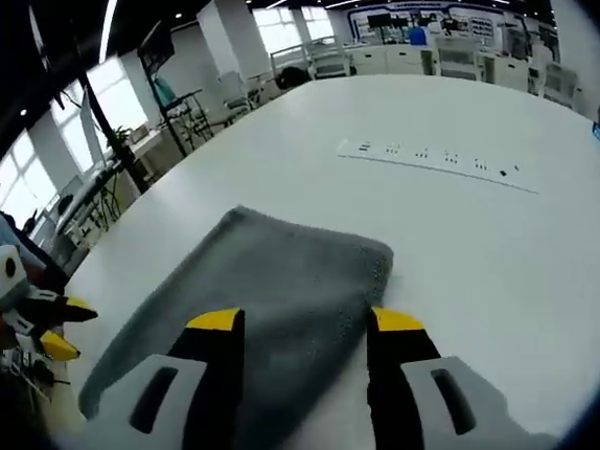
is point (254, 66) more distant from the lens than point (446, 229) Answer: Yes.
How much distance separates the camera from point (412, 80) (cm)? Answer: Approximately 52.3 cm.
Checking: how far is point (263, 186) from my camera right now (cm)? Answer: Approximately 29.8 cm.
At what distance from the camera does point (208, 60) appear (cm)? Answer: Approximately 338.3 cm.
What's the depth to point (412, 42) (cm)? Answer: Approximately 189.1 cm.
